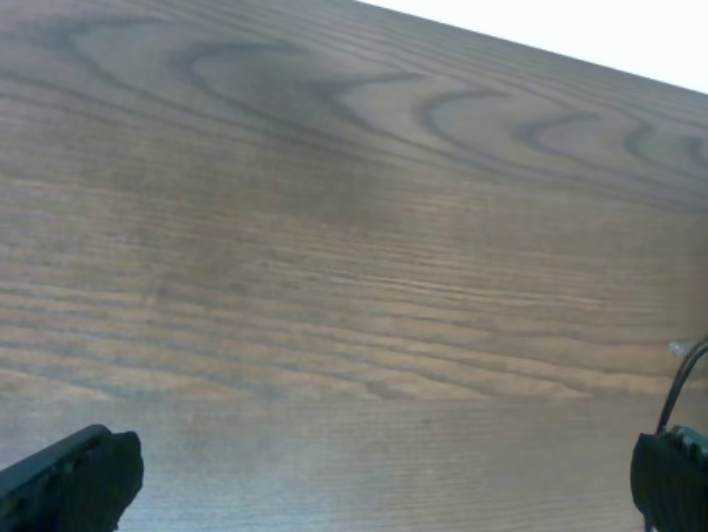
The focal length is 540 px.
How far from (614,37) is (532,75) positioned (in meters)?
0.09

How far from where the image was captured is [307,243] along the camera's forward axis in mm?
413

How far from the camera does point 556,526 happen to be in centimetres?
41.4

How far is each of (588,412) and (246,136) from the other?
1.195ft

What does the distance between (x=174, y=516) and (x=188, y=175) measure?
0.23 m

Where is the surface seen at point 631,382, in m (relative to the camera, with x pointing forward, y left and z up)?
(0.470, -0.253, -0.106)

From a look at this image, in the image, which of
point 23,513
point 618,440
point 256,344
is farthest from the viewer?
point 618,440

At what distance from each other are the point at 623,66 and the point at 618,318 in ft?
0.94

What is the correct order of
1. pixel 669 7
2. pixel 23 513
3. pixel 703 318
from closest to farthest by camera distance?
1. pixel 23 513
2. pixel 669 7
3. pixel 703 318

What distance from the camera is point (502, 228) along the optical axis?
0.47 meters

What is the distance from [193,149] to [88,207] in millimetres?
83

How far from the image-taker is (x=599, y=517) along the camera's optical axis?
16.79 inches

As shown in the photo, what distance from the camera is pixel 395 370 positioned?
1.337 ft

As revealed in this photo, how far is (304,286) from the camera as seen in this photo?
0.40 meters

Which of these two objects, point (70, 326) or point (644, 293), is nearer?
point (70, 326)

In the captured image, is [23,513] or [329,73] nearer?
[23,513]

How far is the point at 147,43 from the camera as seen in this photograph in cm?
41.6

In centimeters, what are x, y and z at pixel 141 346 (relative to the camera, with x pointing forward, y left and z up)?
(36.1, 13.9, -5.3)

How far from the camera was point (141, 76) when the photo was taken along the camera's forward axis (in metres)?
0.41

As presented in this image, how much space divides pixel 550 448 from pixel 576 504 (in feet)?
0.16

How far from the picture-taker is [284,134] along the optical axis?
431 millimetres

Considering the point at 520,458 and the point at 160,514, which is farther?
the point at 520,458

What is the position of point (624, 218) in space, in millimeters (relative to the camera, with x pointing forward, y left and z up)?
(517, -270, 47)
